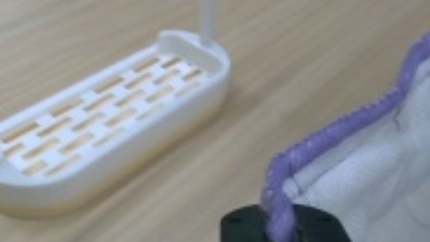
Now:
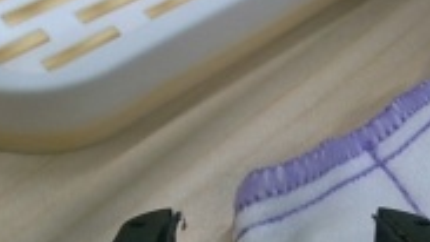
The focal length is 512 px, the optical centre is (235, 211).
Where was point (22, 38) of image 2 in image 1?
[34, 165]
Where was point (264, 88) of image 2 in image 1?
[160, 174]
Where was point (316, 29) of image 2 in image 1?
[188, 141]
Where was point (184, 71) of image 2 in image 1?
[115, 170]
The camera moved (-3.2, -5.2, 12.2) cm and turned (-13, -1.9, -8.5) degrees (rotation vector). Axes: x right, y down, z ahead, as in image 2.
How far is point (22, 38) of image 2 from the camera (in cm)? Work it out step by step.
Match in image 1: (34, 165)
Lens distortion: small
Without the rotation = (34, 165) rotated by (13, 1.9, 8.5) degrees = (61, 15)
Parallax in x = 61 - 22 = 39 px
Pixels from centre = 61 - 235 = -174 px
Depth = (focal length × move right - pixels from centre × move ahead) / parallax = (512 × (-3.2) - (-174) × 12.2) / 39 = (-1638.4 - (-2122.8)) / 39 = 484.4 / 39 = 12.4 cm
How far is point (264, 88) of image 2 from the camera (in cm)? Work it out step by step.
Match in image 1: (160, 174)
Lens distortion: small
Without the rotation = (160, 174) rotated by (13, 1.9, 8.5) degrees = (190, 44)
Parallax in x = 190 - 264 = -74 px
Pixels from centre = 190 - 235 = -45 px
Depth = (focal length × move right - pixels from centre × move ahead) / parallax = (512 × (-3.2) - (-45) × 12.2) / (-74) = (-1638.4 - (-549)) / (-74) = -1089.4 / (-74) = 14.7 cm
